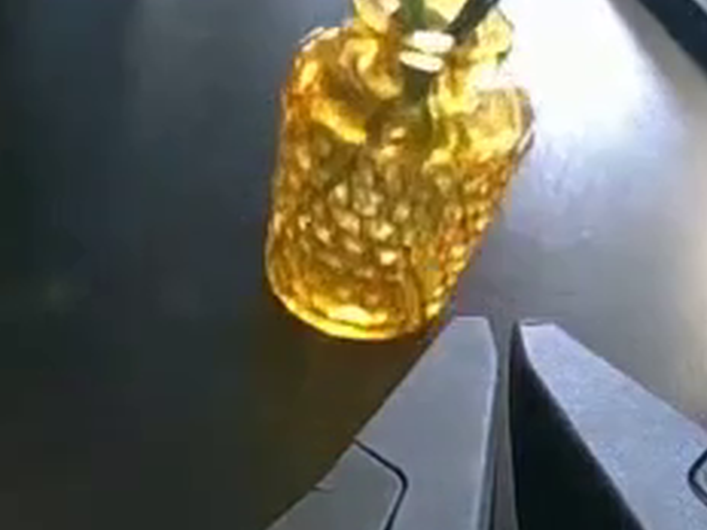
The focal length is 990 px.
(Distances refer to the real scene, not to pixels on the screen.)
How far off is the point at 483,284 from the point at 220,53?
0.151 metres

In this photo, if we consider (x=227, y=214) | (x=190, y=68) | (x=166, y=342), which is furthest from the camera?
(x=190, y=68)

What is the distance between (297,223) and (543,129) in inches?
6.66

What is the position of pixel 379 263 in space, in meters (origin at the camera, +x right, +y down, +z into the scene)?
(0.008, -0.001, 0.286)

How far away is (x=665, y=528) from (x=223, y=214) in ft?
0.923

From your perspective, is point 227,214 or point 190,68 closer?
point 227,214

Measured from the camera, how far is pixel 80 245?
31.1cm

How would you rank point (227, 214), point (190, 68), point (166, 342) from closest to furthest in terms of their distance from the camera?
1. point (166, 342)
2. point (227, 214)
3. point (190, 68)

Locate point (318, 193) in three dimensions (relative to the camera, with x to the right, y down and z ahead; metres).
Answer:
(-0.009, -0.020, 0.277)

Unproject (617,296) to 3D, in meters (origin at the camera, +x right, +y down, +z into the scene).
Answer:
(0.094, 0.011, 0.350)

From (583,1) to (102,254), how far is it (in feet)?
1.078

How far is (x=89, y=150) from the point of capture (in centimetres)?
34.3

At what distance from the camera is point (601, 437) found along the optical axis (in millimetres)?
76

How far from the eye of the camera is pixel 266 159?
36.2cm

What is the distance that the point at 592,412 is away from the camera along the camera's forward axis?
80 millimetres

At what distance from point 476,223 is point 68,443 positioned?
0.124 m

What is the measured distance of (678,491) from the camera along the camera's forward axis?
0.220ft

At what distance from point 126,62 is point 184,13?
4.9 centimetres

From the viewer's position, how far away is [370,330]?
1.001ft

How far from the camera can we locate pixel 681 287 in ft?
1.190

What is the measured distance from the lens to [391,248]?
281 mm
